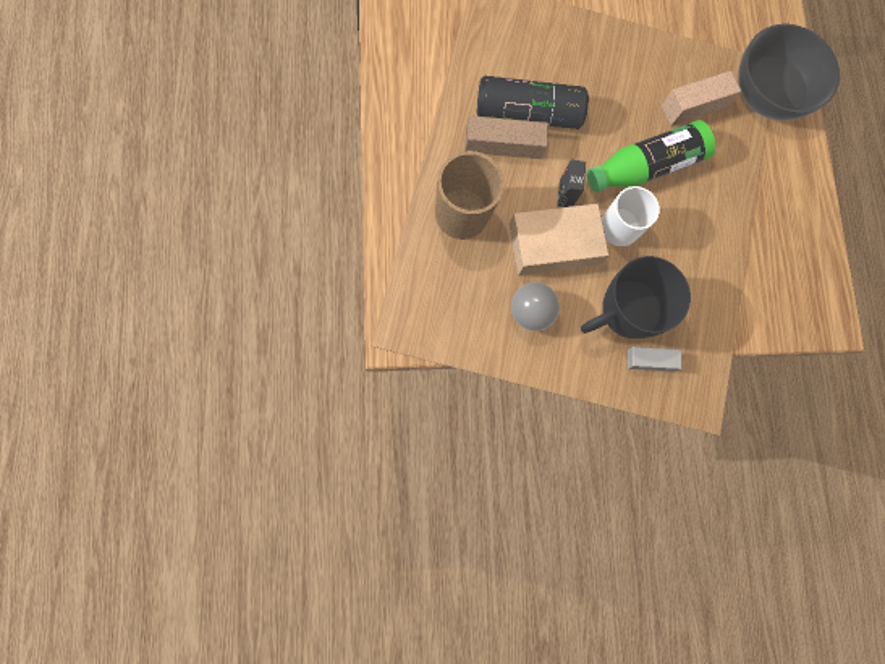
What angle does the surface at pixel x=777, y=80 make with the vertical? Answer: 90°
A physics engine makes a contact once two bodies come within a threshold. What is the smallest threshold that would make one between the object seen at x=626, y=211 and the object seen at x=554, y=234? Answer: 1cm
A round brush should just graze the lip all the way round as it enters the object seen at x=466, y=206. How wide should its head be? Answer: 7cm
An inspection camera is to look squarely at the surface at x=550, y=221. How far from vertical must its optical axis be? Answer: 0°
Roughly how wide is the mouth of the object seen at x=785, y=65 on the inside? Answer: 12cm
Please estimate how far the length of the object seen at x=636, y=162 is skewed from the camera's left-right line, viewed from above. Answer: 23°
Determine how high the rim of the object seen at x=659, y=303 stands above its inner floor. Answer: 8cm
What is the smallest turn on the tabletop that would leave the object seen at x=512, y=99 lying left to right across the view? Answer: 4°
